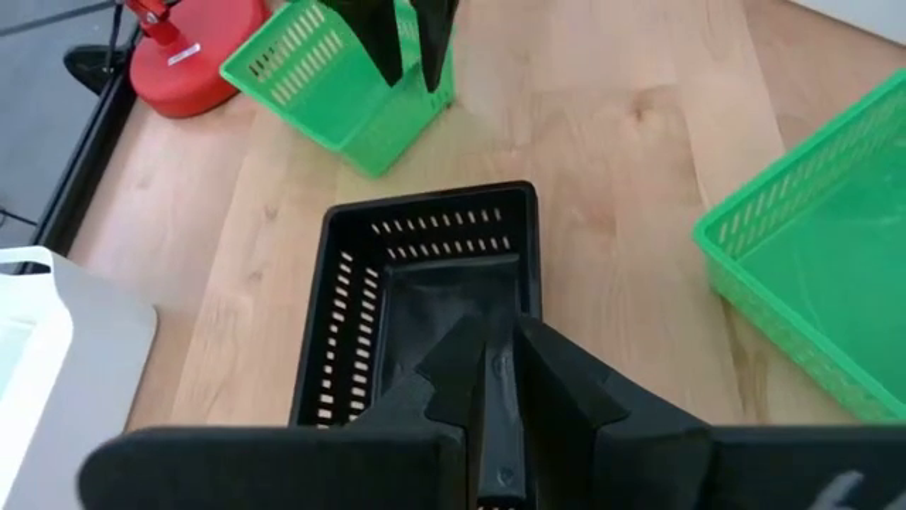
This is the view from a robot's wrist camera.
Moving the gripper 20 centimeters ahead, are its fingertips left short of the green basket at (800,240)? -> no
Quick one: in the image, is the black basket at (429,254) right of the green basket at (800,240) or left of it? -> left
